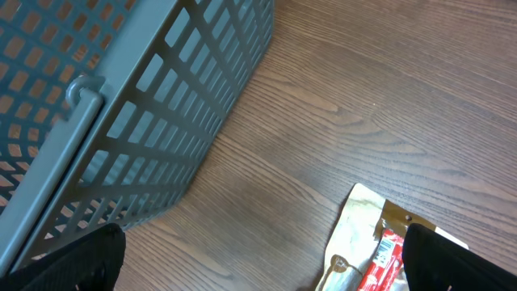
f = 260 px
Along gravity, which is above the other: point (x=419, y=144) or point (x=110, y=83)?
point (x=110, y=83)
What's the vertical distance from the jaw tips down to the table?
about 0.286 m
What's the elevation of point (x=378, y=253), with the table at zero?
about 0.036 m
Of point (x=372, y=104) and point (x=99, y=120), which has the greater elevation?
point (x=99, y=120)
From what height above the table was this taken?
about 0.384 m
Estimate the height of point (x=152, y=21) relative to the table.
about 0.267 m
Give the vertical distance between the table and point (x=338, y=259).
about 0.016 m
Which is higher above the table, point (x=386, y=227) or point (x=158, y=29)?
point (x=158, y=29)
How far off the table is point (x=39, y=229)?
about 0.262 m
